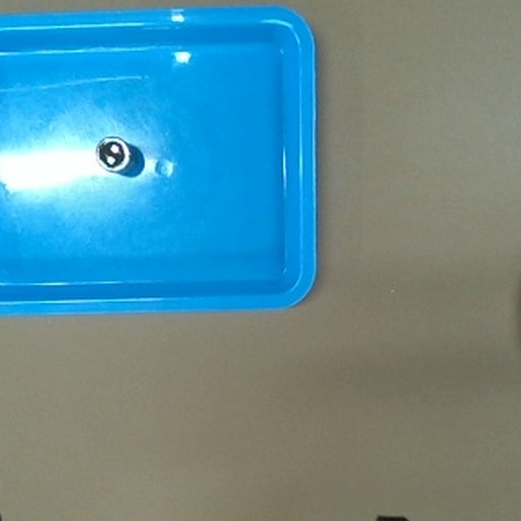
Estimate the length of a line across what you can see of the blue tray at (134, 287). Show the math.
Physical size: about 26.2 cm
Edges: (124, 12), (133, 312)
Size in pixels = sqrt((133 - 124)^2 + (312 - 12)^2) = 300 px
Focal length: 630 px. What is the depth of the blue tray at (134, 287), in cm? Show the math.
Depth = focal length * physical size / size in pixels = 630 * 26.2 / 300 = 55.0 cm
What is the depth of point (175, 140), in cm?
58.5
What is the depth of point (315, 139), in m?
0.562
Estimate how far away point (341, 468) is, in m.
0.640
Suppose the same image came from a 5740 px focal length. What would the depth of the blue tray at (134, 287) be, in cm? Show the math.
Depth = focal length * physical size / size in pixels = 5740 * 26.2 / 300 = 501.3 cm
